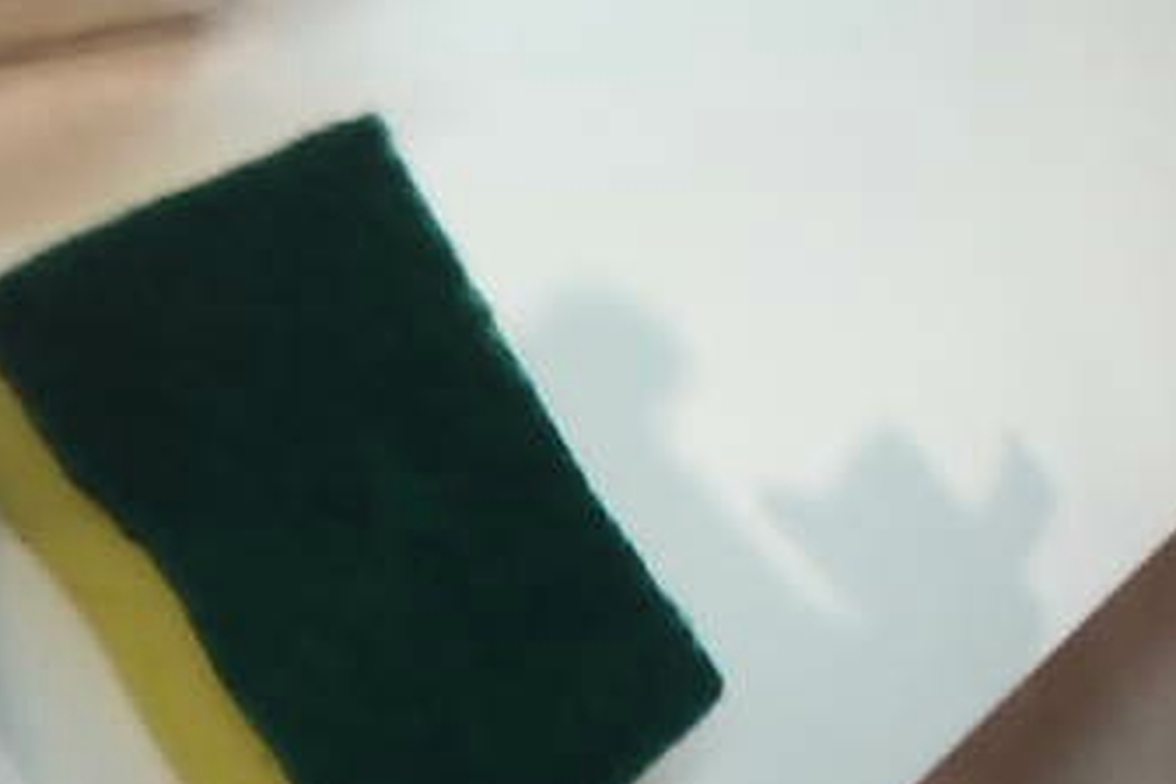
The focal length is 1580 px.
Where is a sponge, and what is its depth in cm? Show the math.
Position in the image: (246, 407)
Edge pixels: (125, 679), (548, 418)
Size in the image = √((548 - 125)² + (679 - 418)²) = 497 px
Real size ≈ 6.9 cm
Distance = focal length × real size / size in the image = 1580 × 6.9 / 497 = 21.9 cm
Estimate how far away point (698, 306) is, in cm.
30.7
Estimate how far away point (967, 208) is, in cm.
37.7
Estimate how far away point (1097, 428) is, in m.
0.395
